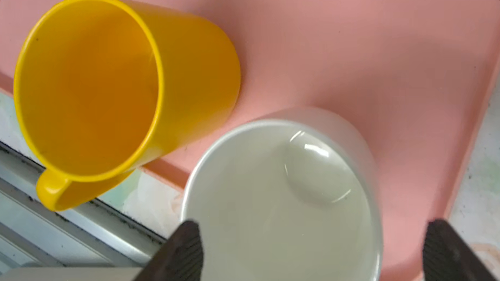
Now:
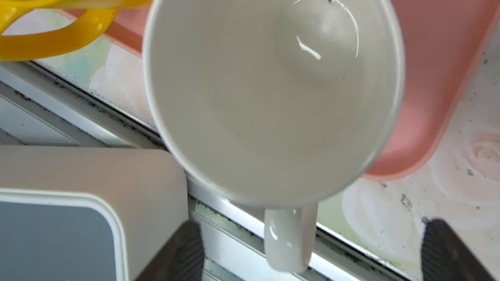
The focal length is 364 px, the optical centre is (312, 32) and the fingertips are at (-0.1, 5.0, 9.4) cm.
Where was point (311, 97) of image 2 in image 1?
[318, 221]
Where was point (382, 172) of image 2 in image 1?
out of view
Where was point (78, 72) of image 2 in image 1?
[113, 196]
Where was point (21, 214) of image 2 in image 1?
out of view
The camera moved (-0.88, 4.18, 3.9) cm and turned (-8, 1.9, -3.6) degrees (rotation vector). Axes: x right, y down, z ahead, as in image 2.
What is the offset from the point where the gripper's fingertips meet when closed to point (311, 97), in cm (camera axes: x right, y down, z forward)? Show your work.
Same point in image 1: (318, 221)
Lens distortion: small, but non-square pixels can throw off triangulation
Estimated depth ~ 18.6 cm
Right of the camera ~ -0.1 cm
Down from the camera ~ 3.1 cm
Offset = (right, down, depth) - fingertips = (-0.1, 3.1, 18.6) - (-0.1, 5.0, 9.4) = (0.0, -1.9, 9.2) cm
Between the fingers? no
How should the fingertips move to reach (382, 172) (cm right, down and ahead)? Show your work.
Same point in image 1: out of view, so can't triangulate
Estimated depth ~ 19.9 cm
Right of the camera ~ 3.9 cm
Down from the camera ~ 7.1 cm
Offset = (right, down, depth) - fingertips = (3.9, 7.1, 19.9) - (-0.1, 5.0, 9.4) = (4.0, 2.1, 10.5) cm
Between the fingers? no
